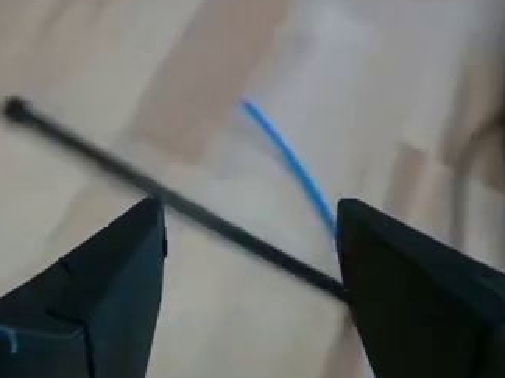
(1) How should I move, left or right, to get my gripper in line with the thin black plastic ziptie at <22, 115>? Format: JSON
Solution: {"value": "left"}
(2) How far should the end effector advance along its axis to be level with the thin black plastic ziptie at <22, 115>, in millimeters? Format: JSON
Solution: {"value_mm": 63}
